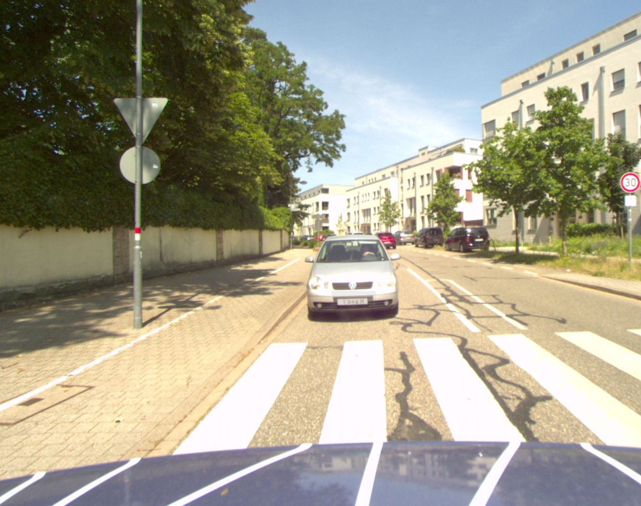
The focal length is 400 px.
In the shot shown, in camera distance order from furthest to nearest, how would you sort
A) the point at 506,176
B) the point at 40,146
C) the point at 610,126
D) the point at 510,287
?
the point at 610,126 → the point at 506,176 → the point at 510,287 → the point at 40,146

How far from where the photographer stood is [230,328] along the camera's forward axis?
7161 millimetres

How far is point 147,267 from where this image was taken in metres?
12.5

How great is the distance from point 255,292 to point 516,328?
669cm

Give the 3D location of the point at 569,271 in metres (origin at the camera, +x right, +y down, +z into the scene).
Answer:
(8.42, 0.64, 12.52)

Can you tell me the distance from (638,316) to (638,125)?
25208mm

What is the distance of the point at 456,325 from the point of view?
666 cm

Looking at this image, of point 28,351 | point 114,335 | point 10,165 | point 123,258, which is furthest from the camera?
point 123,258

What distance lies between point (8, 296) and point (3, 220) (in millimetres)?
1463

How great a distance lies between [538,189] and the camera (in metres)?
13.5

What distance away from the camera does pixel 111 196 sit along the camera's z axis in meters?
10.7

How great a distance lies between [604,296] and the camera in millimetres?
8232

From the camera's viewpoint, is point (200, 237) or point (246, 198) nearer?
point (200, 237)

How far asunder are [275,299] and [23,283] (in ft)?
16.0

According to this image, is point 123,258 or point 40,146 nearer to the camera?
point 40,146

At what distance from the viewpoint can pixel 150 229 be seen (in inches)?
493

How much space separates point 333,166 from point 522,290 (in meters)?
25.6

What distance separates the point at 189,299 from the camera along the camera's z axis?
986cm

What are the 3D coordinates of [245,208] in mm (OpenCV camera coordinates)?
(-3250, -2093, 19271)

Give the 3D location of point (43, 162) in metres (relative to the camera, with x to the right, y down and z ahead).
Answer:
(-5.65, -1.92, 9.38)

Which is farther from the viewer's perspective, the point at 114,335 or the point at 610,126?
the point at 610,126

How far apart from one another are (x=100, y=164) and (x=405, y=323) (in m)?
8.53

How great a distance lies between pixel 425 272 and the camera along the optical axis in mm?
14576
